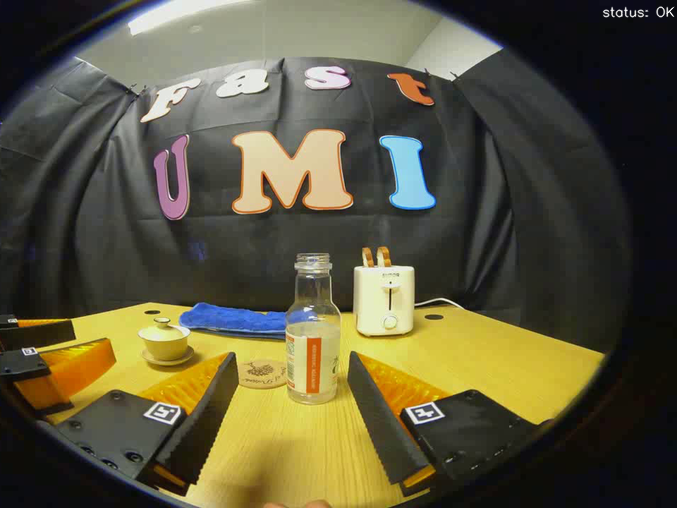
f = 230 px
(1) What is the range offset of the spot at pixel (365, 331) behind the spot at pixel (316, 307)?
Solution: It's 9.8 inches deeper.
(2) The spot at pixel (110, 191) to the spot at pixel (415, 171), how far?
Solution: Approximately 46.3 inches.
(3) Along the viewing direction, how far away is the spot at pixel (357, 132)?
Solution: Approximately 25.0 inches.
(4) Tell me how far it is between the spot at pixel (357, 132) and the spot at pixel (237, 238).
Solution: It's about 21.6 inches.
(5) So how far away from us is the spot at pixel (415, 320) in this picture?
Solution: Its depth is about 22.7 inches.
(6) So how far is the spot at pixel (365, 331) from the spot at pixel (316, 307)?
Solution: Best guess: 11.6 inches.
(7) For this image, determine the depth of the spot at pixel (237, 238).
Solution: Somewhere near 25.1 inches.
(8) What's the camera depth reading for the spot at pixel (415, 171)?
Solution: Looks like 25.9 inches.
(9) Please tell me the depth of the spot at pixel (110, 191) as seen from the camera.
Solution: 20.8 inches.
